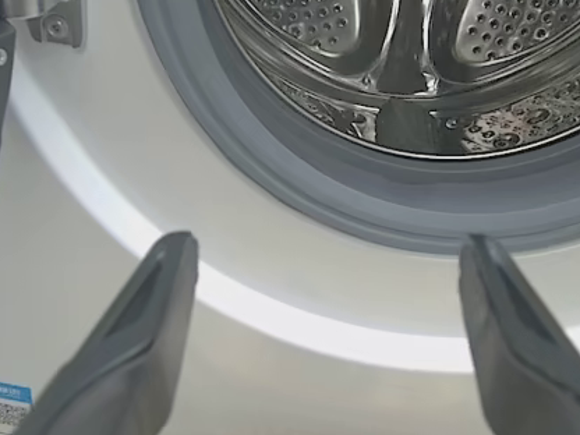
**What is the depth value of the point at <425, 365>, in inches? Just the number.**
17

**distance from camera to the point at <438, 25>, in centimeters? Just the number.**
69

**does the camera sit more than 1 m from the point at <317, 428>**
No

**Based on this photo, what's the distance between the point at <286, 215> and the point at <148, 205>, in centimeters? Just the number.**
8

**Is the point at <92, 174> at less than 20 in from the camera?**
Yes

